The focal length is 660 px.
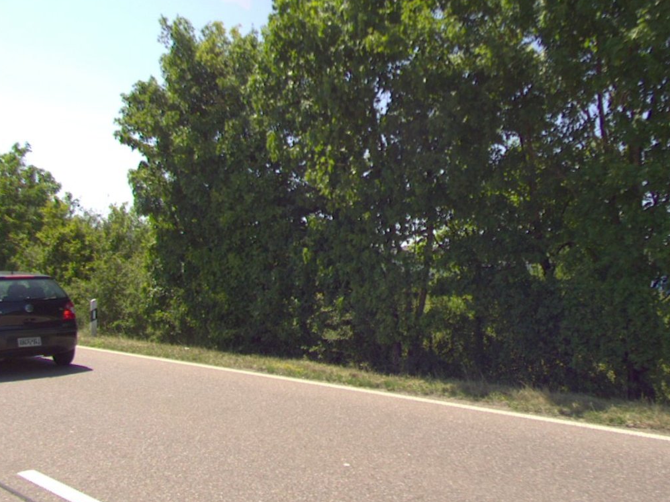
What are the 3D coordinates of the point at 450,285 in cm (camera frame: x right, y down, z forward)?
(166, 48, 943)

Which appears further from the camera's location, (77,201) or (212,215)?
(77,201)

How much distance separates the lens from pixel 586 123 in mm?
9368

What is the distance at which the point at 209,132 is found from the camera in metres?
13.3

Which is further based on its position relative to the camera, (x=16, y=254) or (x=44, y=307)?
(x=16, y=254)

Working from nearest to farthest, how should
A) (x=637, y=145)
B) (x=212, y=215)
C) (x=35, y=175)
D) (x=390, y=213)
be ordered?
(x=637, y=145)
(x=390, y=213)
(x=212, y=215)
(x=35, y=175)

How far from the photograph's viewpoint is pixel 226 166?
1333 cm

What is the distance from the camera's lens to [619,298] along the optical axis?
7989mm

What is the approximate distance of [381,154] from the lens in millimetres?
9691

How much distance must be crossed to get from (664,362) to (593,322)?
950mm

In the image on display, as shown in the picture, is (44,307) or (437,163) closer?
(44,307)

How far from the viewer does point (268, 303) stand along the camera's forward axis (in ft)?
39.2

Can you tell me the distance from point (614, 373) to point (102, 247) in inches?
600

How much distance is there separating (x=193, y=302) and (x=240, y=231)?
2546mm

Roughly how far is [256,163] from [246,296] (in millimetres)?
2550

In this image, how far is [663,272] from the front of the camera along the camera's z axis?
808cm

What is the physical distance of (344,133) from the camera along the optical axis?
9.77m

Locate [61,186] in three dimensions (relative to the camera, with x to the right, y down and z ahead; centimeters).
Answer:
(-1013, -231, 2496)

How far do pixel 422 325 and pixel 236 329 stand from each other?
474 cm

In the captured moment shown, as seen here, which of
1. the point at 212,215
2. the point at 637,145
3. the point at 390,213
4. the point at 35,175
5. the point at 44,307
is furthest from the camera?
the point at 35,175

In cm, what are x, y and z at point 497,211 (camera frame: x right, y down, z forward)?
(225, -52, 904)

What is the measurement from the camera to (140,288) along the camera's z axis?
624 inches

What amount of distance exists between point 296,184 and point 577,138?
5.60 metres
